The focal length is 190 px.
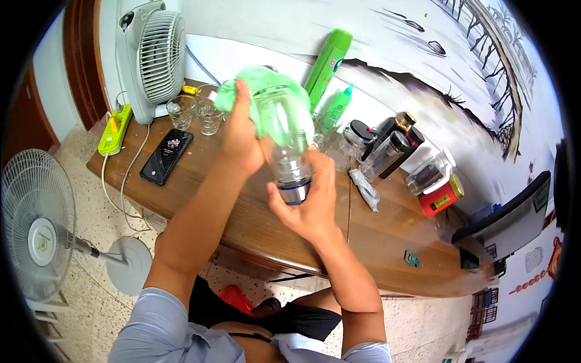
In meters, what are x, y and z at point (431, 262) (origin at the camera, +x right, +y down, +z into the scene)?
(0.546, 0.285, 0.488)

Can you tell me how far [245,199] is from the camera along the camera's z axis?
40.5cm

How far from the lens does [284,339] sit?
40.4 centimetres

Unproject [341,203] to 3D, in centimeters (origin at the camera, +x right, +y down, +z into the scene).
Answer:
(15.4, 4.9, 49.1)

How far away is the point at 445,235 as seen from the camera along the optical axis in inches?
24.03

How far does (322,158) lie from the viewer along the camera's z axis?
10.70 inches

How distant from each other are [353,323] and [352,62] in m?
0.670

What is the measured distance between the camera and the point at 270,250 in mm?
368

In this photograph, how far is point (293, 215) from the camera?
0.938 ft

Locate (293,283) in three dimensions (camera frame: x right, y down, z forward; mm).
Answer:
(53, 654, 1116)

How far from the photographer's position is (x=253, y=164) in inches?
11.33

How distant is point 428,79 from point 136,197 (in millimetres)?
856

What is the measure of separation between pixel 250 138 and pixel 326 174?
0.122 metres

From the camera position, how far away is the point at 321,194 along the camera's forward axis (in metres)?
0.262

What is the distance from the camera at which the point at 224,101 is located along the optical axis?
0.858 feet

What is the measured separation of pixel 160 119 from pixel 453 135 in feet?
3.501

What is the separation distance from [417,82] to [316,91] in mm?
337

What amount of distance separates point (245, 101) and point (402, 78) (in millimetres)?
504
